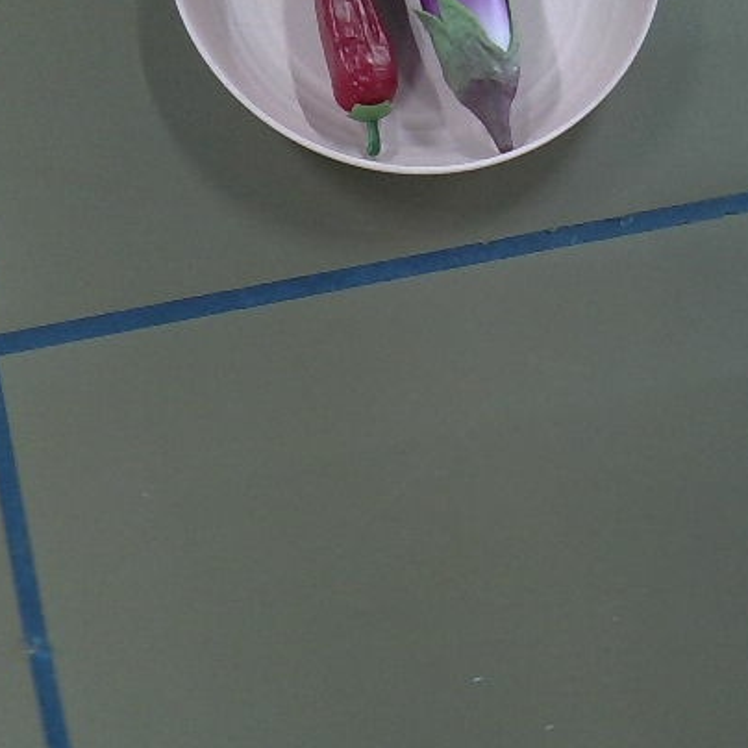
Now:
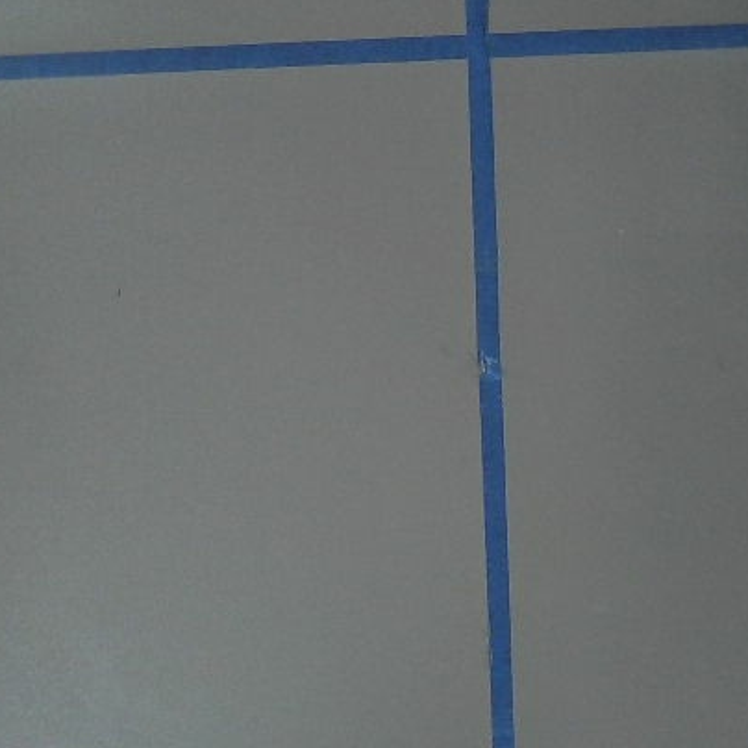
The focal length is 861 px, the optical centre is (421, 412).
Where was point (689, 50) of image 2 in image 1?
[181, 321]
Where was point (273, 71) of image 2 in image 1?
out of view
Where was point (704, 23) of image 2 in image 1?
[190, 295]
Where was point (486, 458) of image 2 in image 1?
[47, 739]
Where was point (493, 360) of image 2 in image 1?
[40, 640]
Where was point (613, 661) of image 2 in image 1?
out of view
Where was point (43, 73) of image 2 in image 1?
out of view
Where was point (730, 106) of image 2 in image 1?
[227, 363]
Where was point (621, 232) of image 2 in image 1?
[145, 494]
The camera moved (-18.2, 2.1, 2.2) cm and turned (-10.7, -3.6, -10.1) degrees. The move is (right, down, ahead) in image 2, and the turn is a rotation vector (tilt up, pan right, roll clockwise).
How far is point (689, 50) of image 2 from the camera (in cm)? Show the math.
Same point in image 1: (181, 321)
Lens distortion: small
Without the rotation = (181, 321) rotated by (10.7, 3.6, 10.1) degrees = (264, 119)
Parallax in x = 264 − 689 = -425 px
Pixels from centre = 264 − 421 = -157 px
Depth = (focal length × move right − pixels from centre × move ahead) / parallax = (861 × (-18.2) − (-157) × 2.2) / (-425) = (-15670.2 − (-345.4)) / (-425) = -15324.8 / (-425) = 36.1 cm
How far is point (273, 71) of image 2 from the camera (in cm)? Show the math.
Same point in image 1: out of view, so can't triangulate
Depth by eye ≈ 36.3 cm
